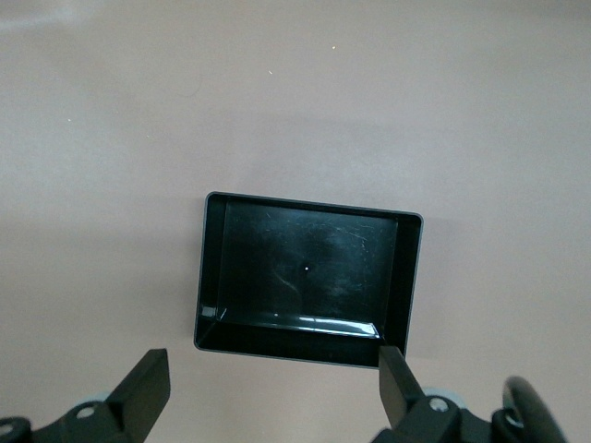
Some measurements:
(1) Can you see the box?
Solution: Yes
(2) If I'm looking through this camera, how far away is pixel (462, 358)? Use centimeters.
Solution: 63.2
